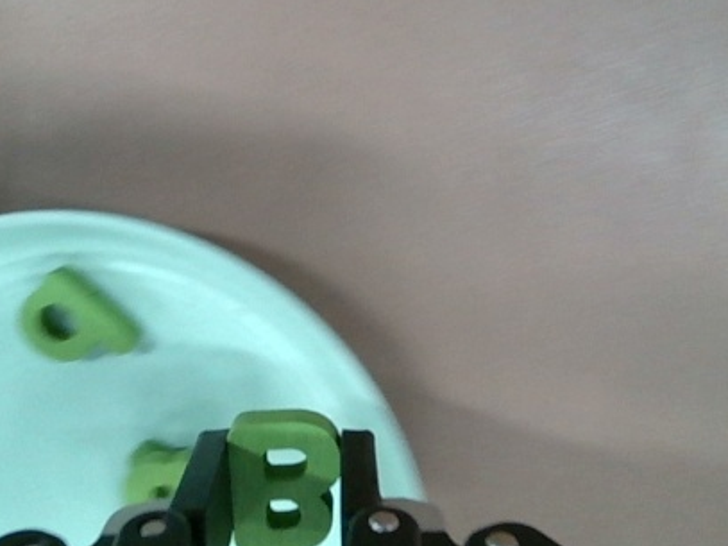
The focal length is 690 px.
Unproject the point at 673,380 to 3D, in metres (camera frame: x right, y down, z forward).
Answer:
(0.092, 0.031, 0.213)

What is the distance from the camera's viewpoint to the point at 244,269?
0.195 m

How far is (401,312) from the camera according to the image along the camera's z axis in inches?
8.28

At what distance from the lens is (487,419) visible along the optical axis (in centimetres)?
21.6

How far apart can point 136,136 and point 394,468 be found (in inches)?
4.77

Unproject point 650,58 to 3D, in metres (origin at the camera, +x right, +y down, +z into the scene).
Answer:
(0.081, -0.061, 0.195)

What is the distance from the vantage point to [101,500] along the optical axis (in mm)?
217

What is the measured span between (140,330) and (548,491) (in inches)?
5.24

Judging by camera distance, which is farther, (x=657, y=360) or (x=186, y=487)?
(x=657, y=360)

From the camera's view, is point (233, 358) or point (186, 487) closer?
point (186, 487)

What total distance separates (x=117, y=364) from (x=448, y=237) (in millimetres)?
106

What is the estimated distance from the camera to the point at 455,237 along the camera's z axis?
206 millimetres

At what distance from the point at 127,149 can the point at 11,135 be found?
37 millimetres

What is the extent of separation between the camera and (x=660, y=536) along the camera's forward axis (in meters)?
0.222

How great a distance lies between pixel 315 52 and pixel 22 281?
110mm

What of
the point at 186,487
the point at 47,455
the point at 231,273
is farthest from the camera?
the point at 47,455

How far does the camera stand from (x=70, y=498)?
0.714 feet

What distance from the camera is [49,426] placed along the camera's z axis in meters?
0.213

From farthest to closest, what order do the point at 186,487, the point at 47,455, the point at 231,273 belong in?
the point at 47,455 → the point at 231,273 → the point at 186,487

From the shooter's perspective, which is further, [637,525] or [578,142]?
[637,525]

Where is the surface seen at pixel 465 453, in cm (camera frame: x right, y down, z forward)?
(3.1, 5.5, 21.8)

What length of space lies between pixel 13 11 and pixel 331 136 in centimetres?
10.4

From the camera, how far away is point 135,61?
0.199 m
